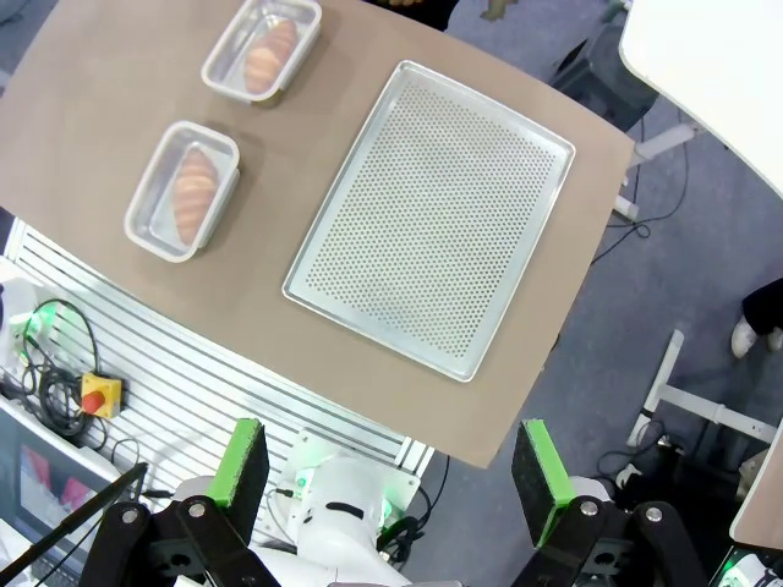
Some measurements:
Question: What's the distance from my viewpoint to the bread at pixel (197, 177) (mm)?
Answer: That's 597 millimeters.

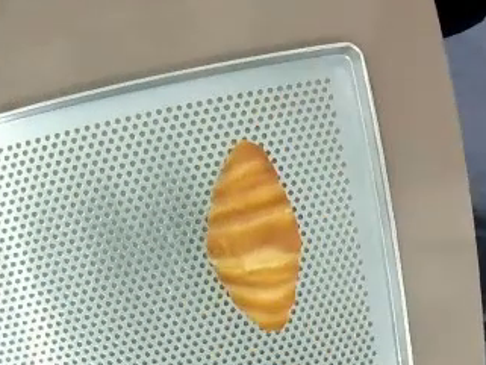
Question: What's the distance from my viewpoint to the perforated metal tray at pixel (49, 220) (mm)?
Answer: That's 422 millimeters.

